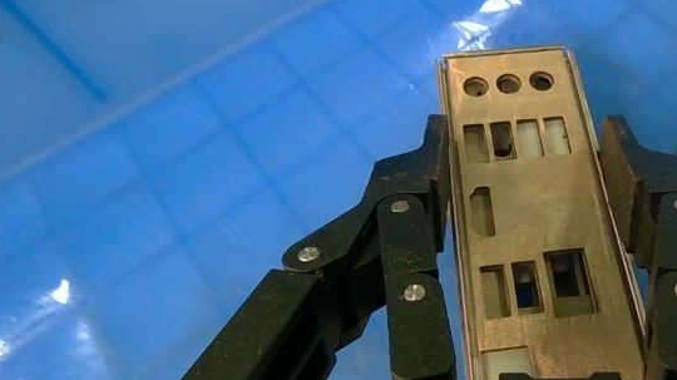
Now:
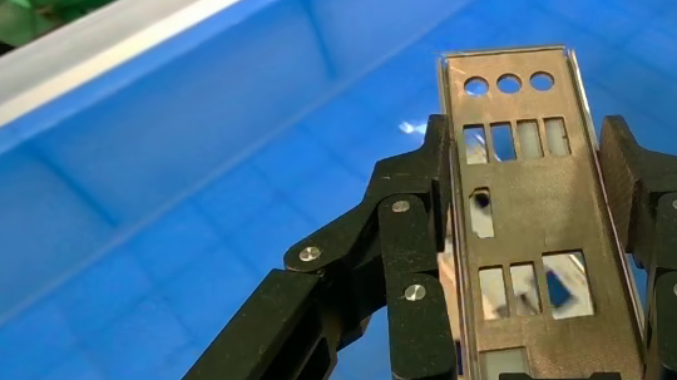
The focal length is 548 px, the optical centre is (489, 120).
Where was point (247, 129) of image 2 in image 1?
[262, 5]
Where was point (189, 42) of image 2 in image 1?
out of view
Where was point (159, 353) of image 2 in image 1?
[140, 251]
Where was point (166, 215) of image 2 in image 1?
[163, 97]
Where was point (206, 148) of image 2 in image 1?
[211, 22]
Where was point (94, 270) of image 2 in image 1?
[78, 152]
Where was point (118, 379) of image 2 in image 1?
[90, 276]
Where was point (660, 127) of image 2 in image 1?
out of view
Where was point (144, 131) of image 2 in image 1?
out of view
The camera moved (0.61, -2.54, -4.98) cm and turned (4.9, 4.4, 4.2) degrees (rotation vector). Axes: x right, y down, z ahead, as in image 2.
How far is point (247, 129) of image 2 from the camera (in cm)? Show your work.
In image 1: (262, 5)
Lens distortion: small
Corrected for the turn = (262, 5) rotated by (-4.9, -4.4, -4.2) degrees = (208, 69)
Disparity in y = 69 - 129 = -60 px
Pixels from centre = 69 - 120 = -51 px
Depth = (focal length * move down - pixels from centre * move ahead) / disparity = (548 * (-2.54) - (-51) * (-4.98)) / (-60) = (-1391.92 - 253.98) / (-60) = -1645.9 / (-60) = 27.4 cm
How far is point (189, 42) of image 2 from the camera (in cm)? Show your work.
In image 1: out of view, so can't triangulate
Estimated depth ~ 22.9 cm
